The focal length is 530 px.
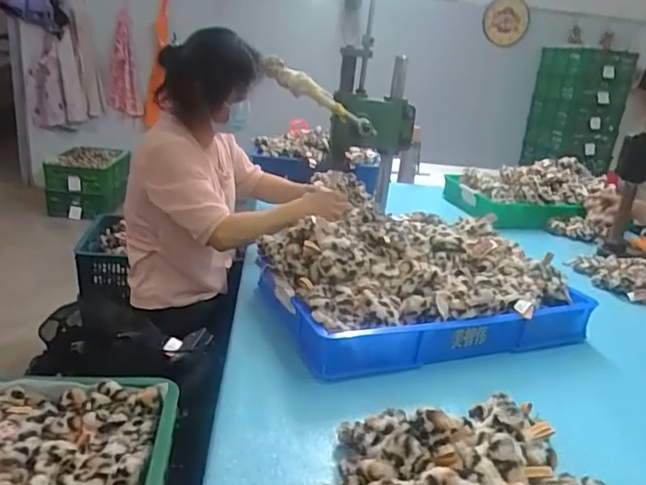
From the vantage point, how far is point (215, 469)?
0.617 metres

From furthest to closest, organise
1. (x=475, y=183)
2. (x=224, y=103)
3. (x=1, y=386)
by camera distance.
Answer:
(x=475, y=183)
(x=224, y=103)
(x=1, y=386)

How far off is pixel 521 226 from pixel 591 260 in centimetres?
32.7

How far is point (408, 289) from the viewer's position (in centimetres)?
93.3

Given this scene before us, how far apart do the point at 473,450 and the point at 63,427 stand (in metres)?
0.569

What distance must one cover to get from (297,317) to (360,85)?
0.711 meters

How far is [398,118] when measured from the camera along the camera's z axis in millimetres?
1321

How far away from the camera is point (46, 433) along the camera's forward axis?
2.488ft

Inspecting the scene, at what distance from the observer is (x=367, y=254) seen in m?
0.988

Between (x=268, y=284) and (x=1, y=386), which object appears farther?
(x=268, y=284)

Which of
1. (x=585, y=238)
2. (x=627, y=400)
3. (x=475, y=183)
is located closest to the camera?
(x=627, y=400)

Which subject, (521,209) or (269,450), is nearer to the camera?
(269,450)

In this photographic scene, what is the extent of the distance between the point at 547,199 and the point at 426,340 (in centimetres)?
107.3

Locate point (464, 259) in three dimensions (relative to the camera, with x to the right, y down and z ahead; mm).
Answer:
(272, 32, 1024)

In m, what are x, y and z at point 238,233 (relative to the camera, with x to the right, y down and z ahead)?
(-0.191, -0.020, 1.207)

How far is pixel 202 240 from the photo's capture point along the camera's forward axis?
1.256 m

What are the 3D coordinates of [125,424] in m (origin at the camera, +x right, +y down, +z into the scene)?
(-0.295, 0.272, 0.799)

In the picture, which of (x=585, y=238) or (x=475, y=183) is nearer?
(x=585, y=238)

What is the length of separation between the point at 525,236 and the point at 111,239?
4.977ft

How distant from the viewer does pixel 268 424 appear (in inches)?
27.84

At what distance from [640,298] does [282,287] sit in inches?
33.72

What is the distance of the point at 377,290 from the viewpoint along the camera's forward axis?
2.873 ft

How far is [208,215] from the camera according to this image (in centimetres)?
121.2
